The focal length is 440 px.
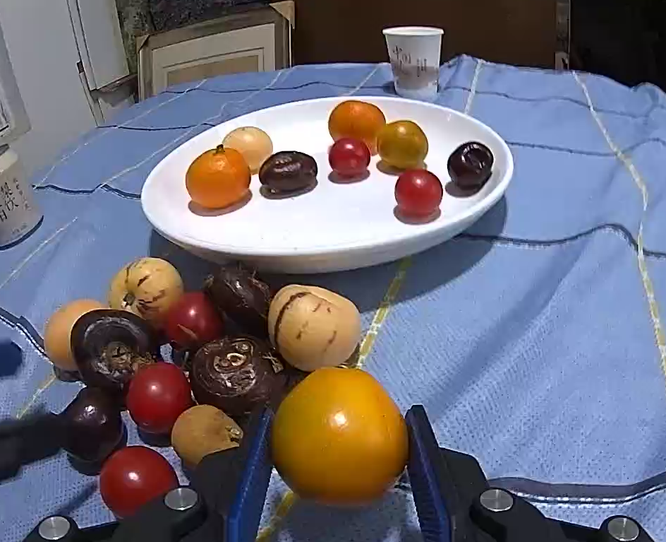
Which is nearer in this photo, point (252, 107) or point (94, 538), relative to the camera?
point (94, 538)

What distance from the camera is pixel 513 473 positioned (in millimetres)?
137

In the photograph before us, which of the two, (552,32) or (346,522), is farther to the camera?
(552,32)

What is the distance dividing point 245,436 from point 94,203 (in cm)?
34.3

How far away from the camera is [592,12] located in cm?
89.0

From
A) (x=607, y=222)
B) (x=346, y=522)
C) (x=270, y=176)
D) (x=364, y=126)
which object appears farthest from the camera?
(x=364, y=126)

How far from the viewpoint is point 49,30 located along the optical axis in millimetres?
1085

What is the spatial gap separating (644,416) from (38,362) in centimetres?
31.5

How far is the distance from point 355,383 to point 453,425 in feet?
0.222

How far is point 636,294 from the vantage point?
0.200 meters

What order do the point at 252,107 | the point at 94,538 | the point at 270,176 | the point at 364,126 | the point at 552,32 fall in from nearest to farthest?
the point at 94,538 → the point at 270,176 → the point at 364,126 → the point at 252,107 → the point at 552,32

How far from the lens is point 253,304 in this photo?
0.624 ft

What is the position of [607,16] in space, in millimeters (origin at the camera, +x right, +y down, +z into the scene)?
(750, -728, 877)

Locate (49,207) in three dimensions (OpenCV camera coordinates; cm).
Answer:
(-30.5, -7.5, 39.6)

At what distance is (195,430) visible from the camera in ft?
0.468

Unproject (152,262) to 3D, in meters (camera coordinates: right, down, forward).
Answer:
(-0.092, -0.006, 0.210)

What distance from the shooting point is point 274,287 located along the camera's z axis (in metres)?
0.224

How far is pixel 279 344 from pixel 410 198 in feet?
0.414

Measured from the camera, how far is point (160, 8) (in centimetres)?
143.0

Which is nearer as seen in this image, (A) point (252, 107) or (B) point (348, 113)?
(B) point (348, 113)

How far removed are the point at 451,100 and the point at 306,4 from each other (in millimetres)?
1031

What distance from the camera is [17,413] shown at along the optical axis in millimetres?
182

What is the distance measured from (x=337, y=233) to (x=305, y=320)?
4.00 inches
